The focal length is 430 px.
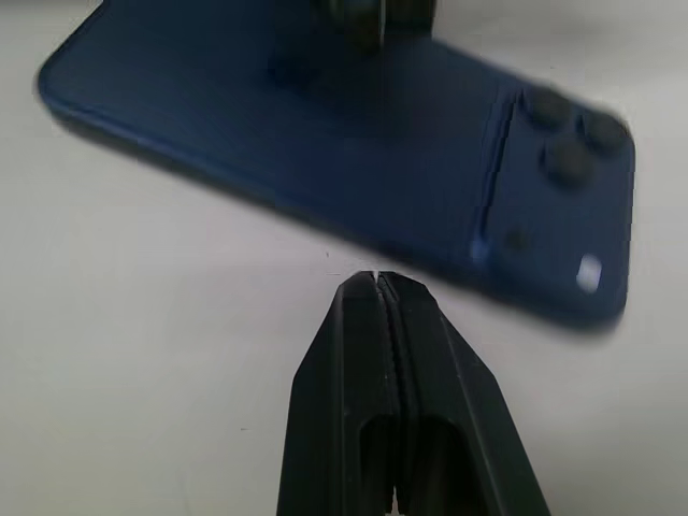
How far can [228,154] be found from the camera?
0.10 m

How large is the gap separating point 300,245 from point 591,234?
7.7cm

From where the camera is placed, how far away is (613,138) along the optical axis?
0.13 metres

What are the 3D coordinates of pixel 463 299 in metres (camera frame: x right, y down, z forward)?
(0.031, 0.010, 0.106)

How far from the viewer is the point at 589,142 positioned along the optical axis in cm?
12.4

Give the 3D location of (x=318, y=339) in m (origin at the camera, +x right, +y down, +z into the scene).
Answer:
(-0.003, 0.014, 0.072)

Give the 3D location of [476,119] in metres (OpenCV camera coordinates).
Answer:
(0.040, -0.040, 0.122)

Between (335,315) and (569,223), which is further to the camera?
(569,223)

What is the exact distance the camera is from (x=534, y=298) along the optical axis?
0.10 m

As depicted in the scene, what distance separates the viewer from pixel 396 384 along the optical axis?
0.199 ft

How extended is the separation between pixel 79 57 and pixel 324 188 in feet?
0.23

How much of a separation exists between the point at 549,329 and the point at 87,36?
0.14 metres

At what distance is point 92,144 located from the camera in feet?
0.35

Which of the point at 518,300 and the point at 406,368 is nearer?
the point at 406,368

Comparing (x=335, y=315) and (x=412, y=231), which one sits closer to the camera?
(x=335, y=315)

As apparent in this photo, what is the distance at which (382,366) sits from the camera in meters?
0.06

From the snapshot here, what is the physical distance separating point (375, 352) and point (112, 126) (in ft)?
0.27

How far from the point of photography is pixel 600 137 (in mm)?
128

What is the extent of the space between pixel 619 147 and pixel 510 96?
0.04 m

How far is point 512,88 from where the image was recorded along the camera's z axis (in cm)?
13.0

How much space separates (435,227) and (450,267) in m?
0.01
